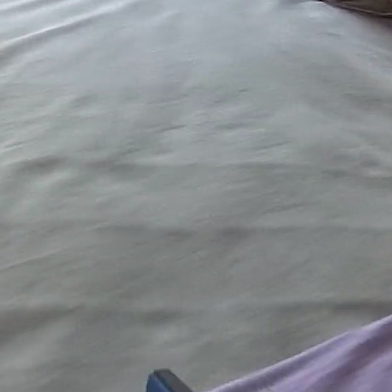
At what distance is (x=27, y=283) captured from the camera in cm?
24.5

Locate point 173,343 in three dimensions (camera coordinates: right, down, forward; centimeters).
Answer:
(-0.9, 6.3, 23.4)

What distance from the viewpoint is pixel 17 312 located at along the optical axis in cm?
23.0

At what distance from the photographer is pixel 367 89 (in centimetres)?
51.4

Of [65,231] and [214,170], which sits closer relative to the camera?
[65,231]

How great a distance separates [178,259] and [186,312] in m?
0.04

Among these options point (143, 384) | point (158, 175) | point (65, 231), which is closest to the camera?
point (143, 384)

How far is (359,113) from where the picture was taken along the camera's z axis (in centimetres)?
46.6

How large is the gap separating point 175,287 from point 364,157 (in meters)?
0.21

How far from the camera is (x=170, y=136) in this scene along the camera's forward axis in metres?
0.38

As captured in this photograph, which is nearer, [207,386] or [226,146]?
[207,386]

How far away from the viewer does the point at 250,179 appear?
0.35 m

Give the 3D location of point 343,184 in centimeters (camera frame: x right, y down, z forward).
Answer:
(10.1, -0.9, 36.6)

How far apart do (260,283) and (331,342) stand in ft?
0.15

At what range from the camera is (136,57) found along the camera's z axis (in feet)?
1.63

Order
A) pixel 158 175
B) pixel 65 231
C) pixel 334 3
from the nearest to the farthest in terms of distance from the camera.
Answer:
1. pixel 65 231
2. pixel 158 175
3. pixel 334 3

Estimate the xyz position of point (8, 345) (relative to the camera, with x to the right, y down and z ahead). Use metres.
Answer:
(-0.077, 0.063, 0.214)

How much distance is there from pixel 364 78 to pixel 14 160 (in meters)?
0.36

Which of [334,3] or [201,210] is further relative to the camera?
[334,3]

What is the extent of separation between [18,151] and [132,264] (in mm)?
123

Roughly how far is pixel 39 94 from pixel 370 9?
0.59 meters

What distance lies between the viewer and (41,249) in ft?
0.87

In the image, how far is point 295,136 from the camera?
411 mm
